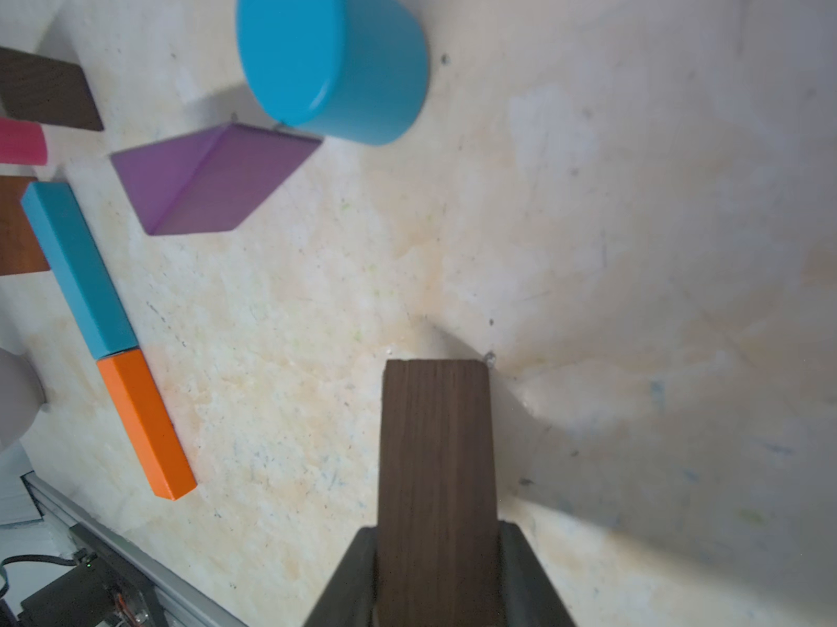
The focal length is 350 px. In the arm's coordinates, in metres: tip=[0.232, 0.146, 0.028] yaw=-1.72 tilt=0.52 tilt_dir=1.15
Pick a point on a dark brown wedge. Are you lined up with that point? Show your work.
Dark brown wedge: at (434, 444)
Going straight down, the gripper lands at: (443, 533)
Gap right in the image ≈ -0.002 m
Gap up in the image ≈ 0.027 m
Image right, in the arm's axes = (cos(yaw), sin(yaw)) = (cos(-1.72), sin(-1.72)) = (-0.149, -0.989)
Image up, in the arm's axes = (-sin(yaw), cos(yaw)) = (0.989, -0.149)
Move = gap right · image right + gap up · image up = -0.002 · (-0.149, -0.989) + 0.027 · (0.989, -0.149) = (0.027, -0.002) m
Goal = tip + move = (0.232, 0.146) + (0.027, -0.002) = (0.259, 0.144) m
Length of the move = √(0.027² + (-0.002)²) = 0.027 m
Lined up (within 0.02 m)? 0.027 ≥ 0.02, so no
